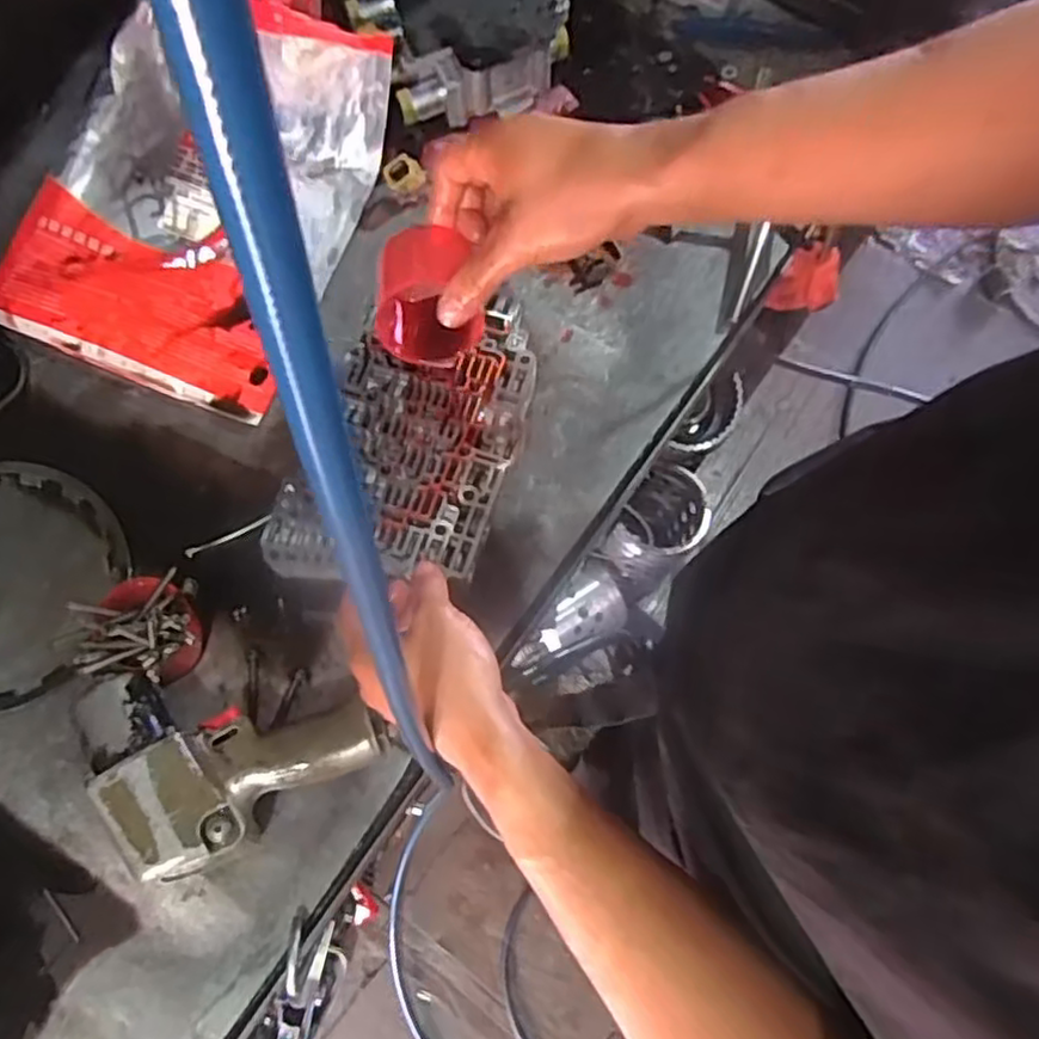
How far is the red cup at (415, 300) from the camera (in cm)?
48.6
